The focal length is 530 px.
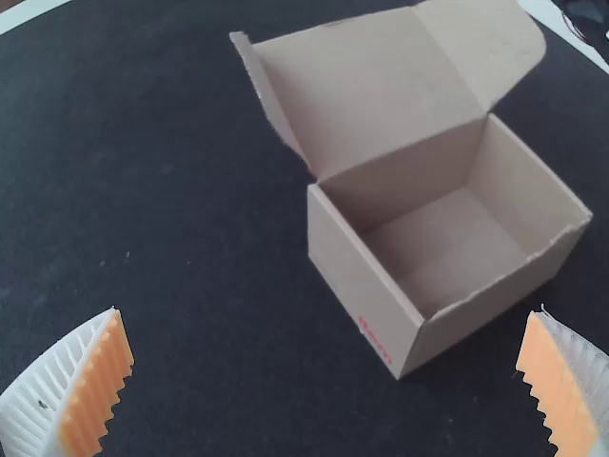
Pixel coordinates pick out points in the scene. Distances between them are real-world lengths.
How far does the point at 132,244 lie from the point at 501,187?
0.321 meters

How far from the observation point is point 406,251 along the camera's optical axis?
432 millimetres

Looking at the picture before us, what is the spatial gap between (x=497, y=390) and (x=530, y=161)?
178 mm

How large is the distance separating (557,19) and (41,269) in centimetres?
80.9

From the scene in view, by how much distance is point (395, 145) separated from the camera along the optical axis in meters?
0.376

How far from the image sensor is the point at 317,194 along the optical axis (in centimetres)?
35.1

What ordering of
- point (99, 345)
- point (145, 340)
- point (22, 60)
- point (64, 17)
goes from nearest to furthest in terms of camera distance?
point (99, 345) → point (145, 340) → point (22, 60) → point (64, 17)

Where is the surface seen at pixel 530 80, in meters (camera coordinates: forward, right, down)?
(0.600, 0.259, -0.202)

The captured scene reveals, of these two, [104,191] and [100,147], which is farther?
[100,147]

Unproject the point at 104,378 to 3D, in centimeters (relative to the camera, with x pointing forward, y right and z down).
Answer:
(11.0, -5.3, 3.3)

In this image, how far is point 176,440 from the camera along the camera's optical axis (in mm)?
330

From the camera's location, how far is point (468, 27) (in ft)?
1.293

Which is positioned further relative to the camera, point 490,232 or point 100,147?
point 100,147

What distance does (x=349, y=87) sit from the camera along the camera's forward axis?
0.383 metres

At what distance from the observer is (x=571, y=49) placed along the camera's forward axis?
0.665 metres

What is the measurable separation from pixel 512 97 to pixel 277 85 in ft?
1.091

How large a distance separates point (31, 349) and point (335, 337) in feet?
0.829

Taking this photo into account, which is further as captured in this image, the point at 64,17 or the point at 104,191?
the point at 64,17

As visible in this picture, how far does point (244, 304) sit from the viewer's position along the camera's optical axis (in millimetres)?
399

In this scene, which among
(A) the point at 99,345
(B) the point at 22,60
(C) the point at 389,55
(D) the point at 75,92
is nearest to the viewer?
(A) the point at 99,345

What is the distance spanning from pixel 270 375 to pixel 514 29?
32.8 cm

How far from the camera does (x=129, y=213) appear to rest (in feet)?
1.465

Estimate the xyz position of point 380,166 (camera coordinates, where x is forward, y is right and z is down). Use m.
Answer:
(0.380, 0.038, -0.052)
